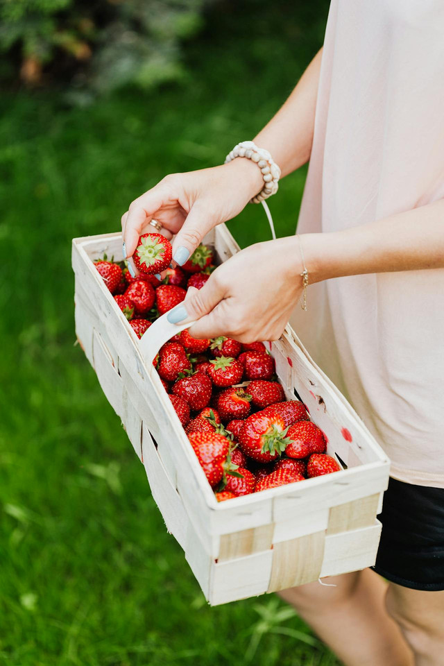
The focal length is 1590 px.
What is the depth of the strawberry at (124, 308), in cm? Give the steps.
Endpoints: (116, 294), (132, 319)
True span ≈ 2.6 cm
Span in pixels = √((132 - 116)² + (319 - 294)²) = 30 px
Distance = focal length × true span / span in pixels = 1590 × 2.6 / 30 = 137.8 cm
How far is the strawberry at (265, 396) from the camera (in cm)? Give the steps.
Endpoints: (246, 391), (284, 391)
True span ≈ 3.3 cm
Span in pixels = 284 - 246 = 38 px
Distance = focal length × true span / span in pixels = 1590 × 3.3 / 38 = 138.1 cm
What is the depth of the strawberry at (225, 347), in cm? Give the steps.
Endpoints: (210, 346), (241, 348)
True span ≈ 2.8 cm
Span in pixels = √((241 - 210)² + (348 - 346)²) = 31 px
Distance = focal length × true span / span in pixels = 1590 × 2.8 / 31 = 143.6 cm
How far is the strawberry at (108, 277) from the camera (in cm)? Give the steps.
Endpoints: (98, 261), (117, 292)
True span ≈ 3.4 cm
Span in pixels = √((117 - 98)² + (292 - 261)²) = 36 px
Distance = focal length × true span / span in pixels = 1590 × 3.4 / 36 = 150.2 cm
